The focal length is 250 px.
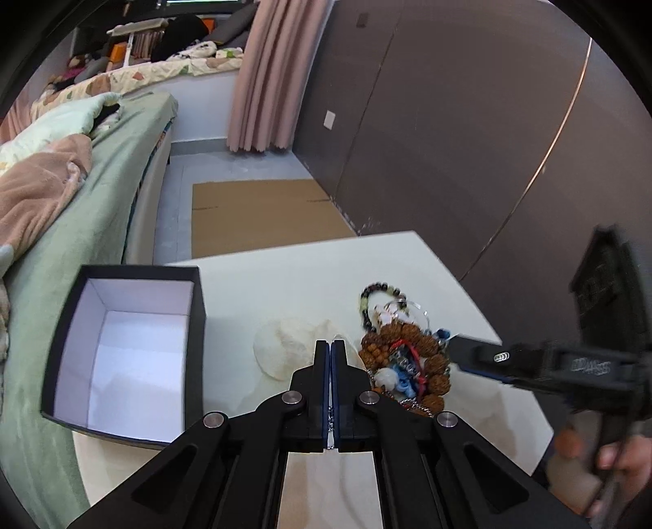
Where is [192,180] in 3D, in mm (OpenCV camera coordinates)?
(-703, -539, 1092)

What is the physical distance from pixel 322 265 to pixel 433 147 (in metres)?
0.646

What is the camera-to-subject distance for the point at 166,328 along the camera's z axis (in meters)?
0.171

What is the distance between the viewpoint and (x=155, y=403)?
0.430 ft

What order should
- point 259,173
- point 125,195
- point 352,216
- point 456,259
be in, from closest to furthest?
point 125,195 < point 456,259 < point 352,216 < point 259,173

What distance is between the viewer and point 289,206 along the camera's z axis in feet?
3.635

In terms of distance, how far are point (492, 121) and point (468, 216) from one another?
0.289m

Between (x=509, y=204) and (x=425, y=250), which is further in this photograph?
(x=509, y=204)

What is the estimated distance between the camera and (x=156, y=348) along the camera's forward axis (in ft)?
0.519

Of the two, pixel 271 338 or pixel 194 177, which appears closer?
pixel 271 338

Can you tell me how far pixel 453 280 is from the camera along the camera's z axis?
0.307 metres

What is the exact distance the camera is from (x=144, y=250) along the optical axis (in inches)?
19.85

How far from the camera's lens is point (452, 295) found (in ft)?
0.946

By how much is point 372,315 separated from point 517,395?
0.674 feet

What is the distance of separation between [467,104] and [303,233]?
775mm

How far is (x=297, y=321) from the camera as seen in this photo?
21.5 centimetres

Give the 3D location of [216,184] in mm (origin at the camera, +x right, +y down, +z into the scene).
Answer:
(-563, -502, 1110)

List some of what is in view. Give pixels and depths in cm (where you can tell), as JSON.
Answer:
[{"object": "green bed", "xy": [102, 195]}, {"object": "thin silver chain", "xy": [331, 423]}, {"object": "crumpled white cloth", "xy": [285, 346], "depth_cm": 19.6}, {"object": "open black box", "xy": [126, 350], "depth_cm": 14.6}, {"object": "white table", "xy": [285, 285], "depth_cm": 23.7}]
